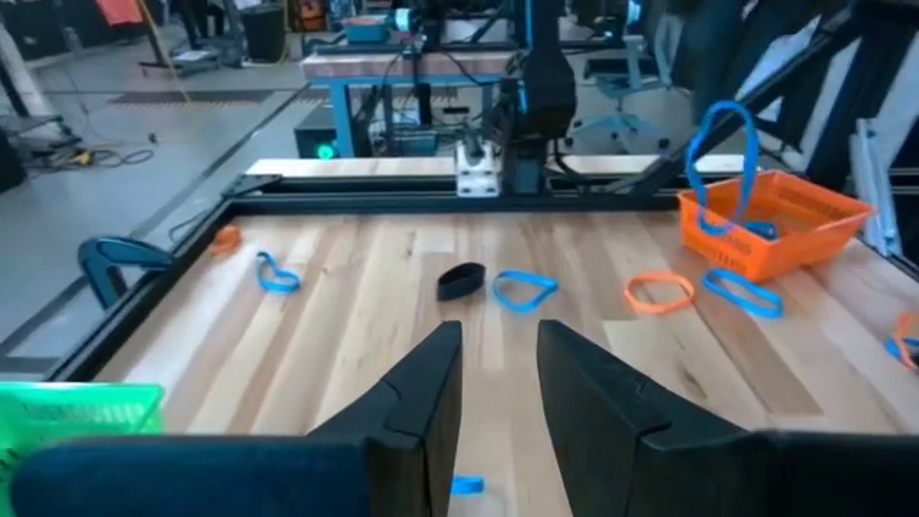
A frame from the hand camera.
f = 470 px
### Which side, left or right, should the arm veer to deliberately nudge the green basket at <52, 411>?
Left

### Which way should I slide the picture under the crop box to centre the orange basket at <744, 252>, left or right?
Left

